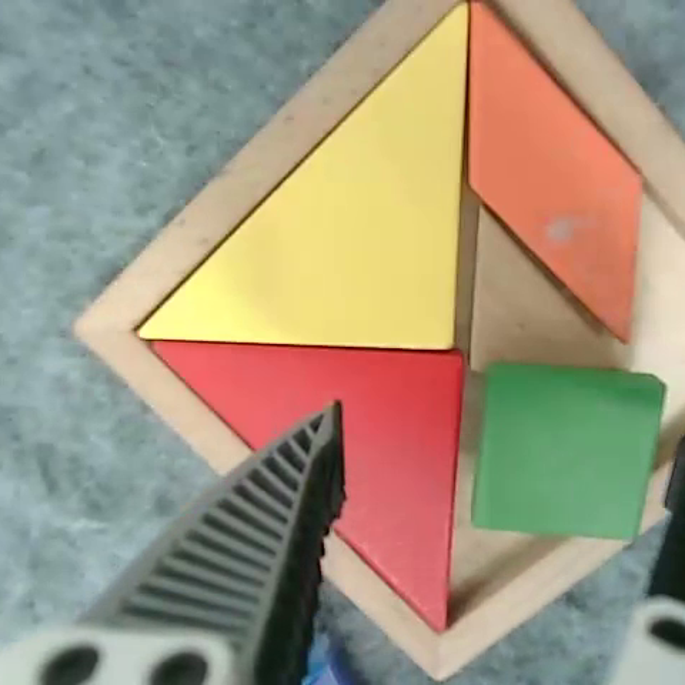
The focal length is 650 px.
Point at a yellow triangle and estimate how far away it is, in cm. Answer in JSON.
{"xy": [346, 257], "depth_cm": 12.3}
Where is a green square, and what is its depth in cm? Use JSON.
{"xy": [571, 434], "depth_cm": 12.4}
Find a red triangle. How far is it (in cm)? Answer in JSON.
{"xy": [400, 398], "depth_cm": 13.4}
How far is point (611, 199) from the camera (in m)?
0.111
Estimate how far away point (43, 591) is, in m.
0.156
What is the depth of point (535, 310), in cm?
12.3
